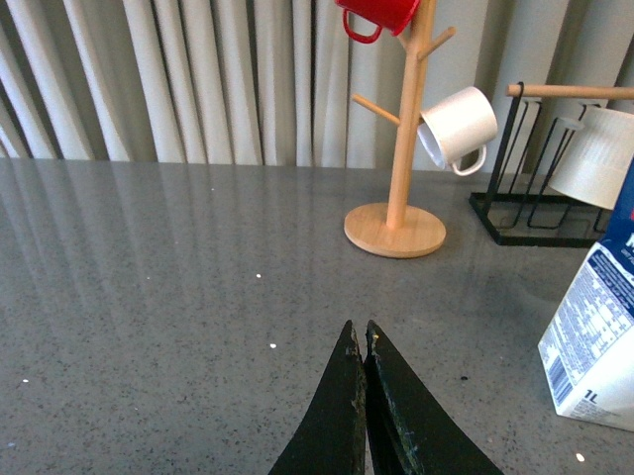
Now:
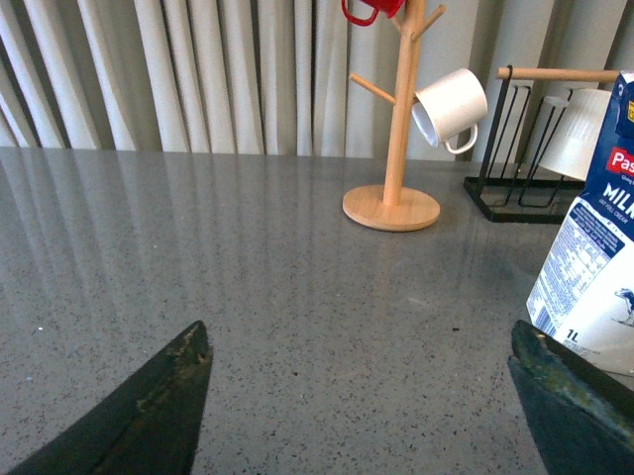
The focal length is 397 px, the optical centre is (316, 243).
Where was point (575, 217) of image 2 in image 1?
[594, 265]
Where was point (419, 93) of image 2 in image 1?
[425, 113]
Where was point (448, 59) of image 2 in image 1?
[454, 68]
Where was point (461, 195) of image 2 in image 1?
[467, 213]
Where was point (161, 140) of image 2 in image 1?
[156, 149]
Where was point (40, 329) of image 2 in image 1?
[25, 381]
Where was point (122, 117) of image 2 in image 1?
[115, 127]
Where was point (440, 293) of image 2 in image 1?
[447, 333]
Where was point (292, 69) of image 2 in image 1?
[291, 78]
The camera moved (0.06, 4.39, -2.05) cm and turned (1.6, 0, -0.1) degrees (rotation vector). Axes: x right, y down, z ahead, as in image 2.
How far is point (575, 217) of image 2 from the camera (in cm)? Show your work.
Match in image 1: (594, 265)
Lens distortion: small
Without the rotation = (594, 265) rotated by (-1.6, 0, 0.1) degrees = (594, 277)
Parallax in y = 277 - 217 = 60 px
Pixels from centre = 277 - 243 = 34 px
Depth = (focal length * move down - pixels from centre * move ahead) / parallax = (397 * 4.39 - 34 * (-2.05)) / 60 = (1742.83 - (-69.7)) / 60 = 1812.53 / 60 = 30.2 cm
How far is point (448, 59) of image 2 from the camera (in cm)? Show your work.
Match in image 1: (454, 68)
Lens distortion: small
Without the rotation = (454, 68) rotated by (-1.6, 0, 0.1) degrees = (453, 81)
Parallax in y = 81 - 59 = 22 px
Pixels from centre = 81 - 243 = -162 px
Depth = (focal length * move down - pixels from centre * move ahead) / parallax = (397 * 4.39 - (-162) * (-2.05)) / 22 = (1742.83 - 332.1) / 22 = 1410.73 / 22 = 64.1 cm
